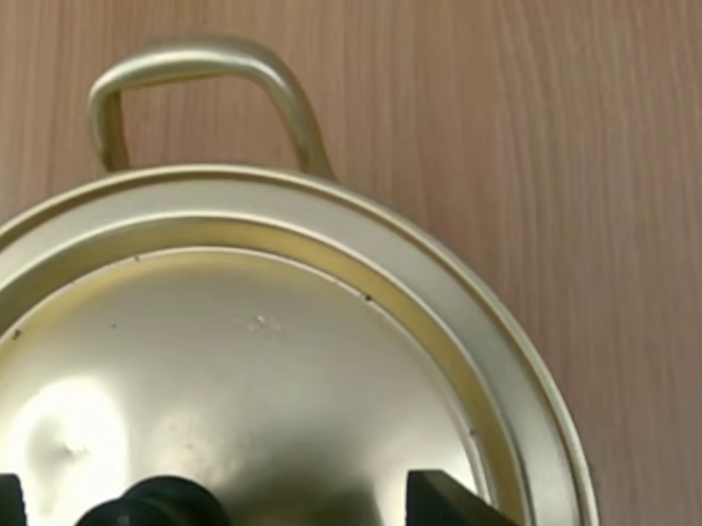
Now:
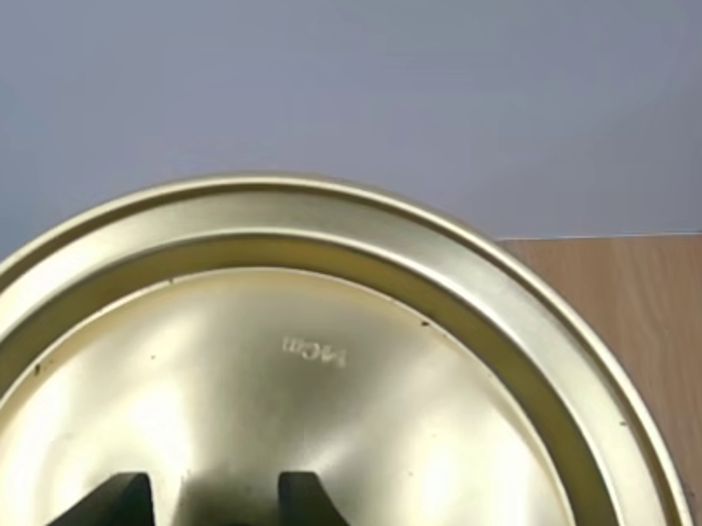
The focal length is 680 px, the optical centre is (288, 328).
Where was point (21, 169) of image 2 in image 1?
out of view
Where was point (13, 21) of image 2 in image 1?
out of view
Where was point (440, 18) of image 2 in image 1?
out of view
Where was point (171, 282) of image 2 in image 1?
moved
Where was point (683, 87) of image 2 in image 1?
out of view
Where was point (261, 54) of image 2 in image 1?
out of view
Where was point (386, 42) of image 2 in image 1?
out of view
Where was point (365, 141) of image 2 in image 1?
out of view
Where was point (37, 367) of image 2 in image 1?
moved
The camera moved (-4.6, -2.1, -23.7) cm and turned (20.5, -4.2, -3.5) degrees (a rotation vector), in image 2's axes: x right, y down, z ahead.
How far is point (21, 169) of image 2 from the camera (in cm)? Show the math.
Match in image 1: out of view, so can't triangulate
Estimated depth ≈ 48.9 cm
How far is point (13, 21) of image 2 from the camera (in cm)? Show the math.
Match in image 1: out of view, so can't triangulate
Estimated depth ≈ 36.8 cm
